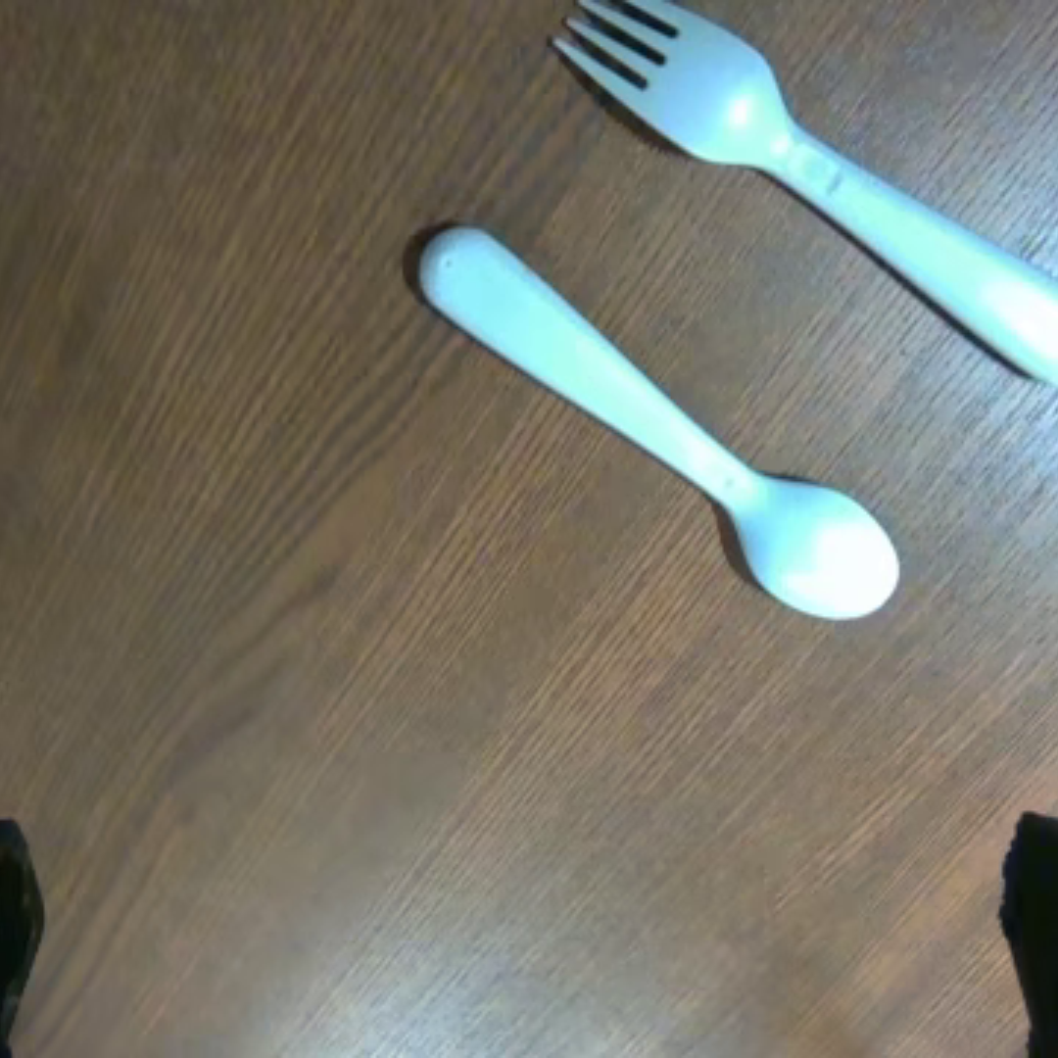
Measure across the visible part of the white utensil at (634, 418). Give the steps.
Physical size ≈ 15.5 cm
Edge pixels: (421, 263), (882, 598)
Apparent size = √((882 - 421)² + (598 - 263)²) = 570 px
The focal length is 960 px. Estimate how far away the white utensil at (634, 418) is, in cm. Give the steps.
Depth = focal length · physical size / apparent size = 960 · 15.5 / 570 = 26.1 cm
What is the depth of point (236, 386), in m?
0.25
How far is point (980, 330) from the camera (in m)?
0.24
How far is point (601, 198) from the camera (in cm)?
23.6
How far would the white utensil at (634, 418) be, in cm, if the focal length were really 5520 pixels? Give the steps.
Depth = focal length · physical size / apparent size = 5520 · 15.5 / 570 = 150.1 cm
